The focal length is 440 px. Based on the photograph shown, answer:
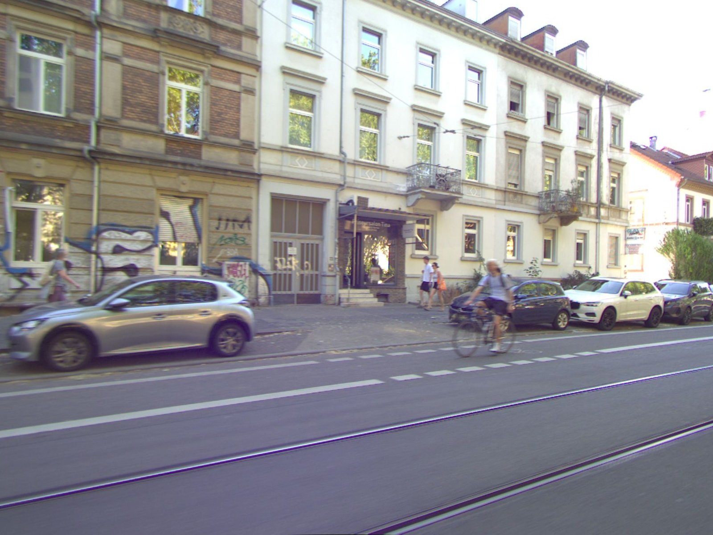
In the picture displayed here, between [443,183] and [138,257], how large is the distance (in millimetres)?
11965

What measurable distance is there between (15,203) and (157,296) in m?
7.40

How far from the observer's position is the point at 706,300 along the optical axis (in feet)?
62.6

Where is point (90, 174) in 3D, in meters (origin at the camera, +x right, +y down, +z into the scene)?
(-7.45, -2.48, 12.12)

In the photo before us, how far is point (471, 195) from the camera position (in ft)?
67.6

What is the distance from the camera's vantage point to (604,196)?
26364mm

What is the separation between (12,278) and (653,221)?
36503 millimetres

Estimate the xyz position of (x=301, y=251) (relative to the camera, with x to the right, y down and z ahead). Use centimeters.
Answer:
(-203, -57, 1604)

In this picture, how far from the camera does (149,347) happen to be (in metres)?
7.40

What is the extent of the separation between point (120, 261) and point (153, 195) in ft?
6.89

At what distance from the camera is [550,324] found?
1363cm

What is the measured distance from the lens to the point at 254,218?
14859 millimetres

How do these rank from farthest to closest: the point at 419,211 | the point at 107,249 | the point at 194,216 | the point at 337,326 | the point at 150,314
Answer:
the point at 419,211, the point at 194,216, the point at 107,249, the point at 337,326, the point at 150,314

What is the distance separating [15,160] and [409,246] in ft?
44.2

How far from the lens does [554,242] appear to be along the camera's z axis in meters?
24.0

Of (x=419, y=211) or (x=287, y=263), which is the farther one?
(x=419, y=211)

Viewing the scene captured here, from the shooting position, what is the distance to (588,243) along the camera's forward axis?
2582 centimetres

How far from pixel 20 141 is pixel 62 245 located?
273 cm

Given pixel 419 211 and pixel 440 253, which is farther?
pixel 440 253

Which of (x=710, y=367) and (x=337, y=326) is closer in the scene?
(x=710, y=367)

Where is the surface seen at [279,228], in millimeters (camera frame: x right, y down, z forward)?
(-2727, -1312, 15462)

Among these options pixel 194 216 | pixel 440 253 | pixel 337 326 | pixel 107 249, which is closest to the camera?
pixel 337 326

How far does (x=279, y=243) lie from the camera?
51.1ft
